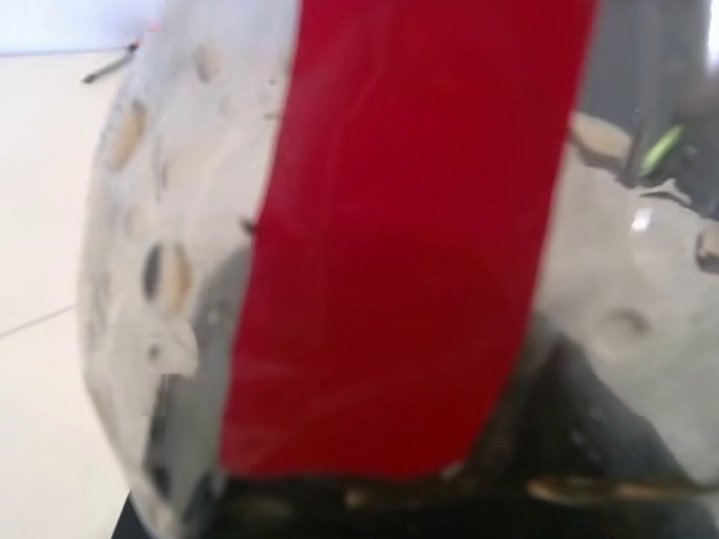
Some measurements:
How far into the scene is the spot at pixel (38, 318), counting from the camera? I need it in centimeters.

25.1 centimeters

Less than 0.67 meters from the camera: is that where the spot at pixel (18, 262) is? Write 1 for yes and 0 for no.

1

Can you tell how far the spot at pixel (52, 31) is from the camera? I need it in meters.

0.555 meters

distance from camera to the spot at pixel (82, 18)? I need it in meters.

0.574 meters

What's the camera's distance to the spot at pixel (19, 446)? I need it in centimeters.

20.0 centimeters

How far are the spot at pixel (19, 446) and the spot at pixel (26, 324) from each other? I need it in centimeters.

6.9 centimeters

